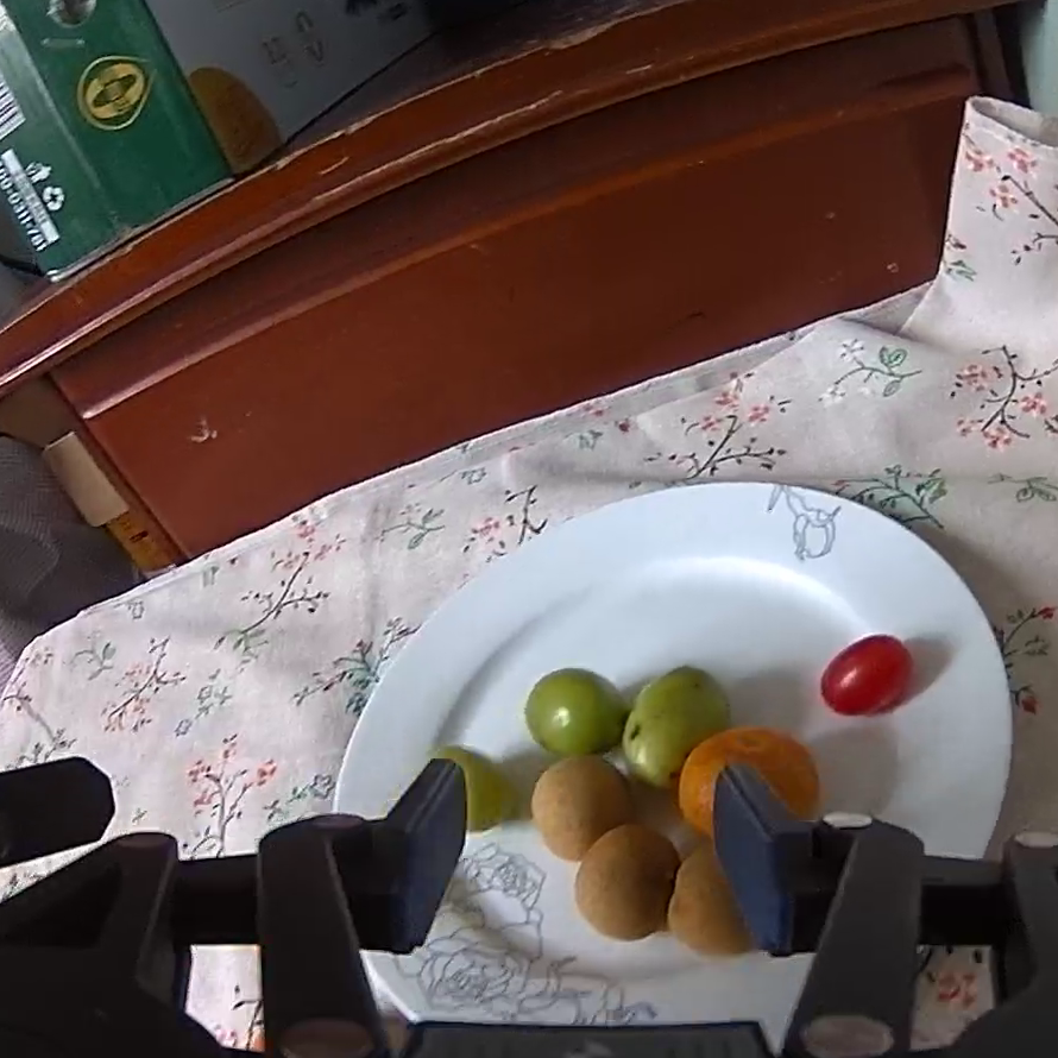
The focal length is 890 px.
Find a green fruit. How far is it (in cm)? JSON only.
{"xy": [573, 710], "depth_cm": 24.7}
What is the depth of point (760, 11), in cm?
25.9
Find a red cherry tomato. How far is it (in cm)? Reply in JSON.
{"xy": [870, 678], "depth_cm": 23.1}
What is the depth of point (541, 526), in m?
0.35
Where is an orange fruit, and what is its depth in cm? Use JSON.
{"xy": [798, 769], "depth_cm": 21.0}
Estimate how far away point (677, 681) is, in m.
0.24
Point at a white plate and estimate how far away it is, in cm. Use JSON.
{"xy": [745, 581], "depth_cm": 29.0}
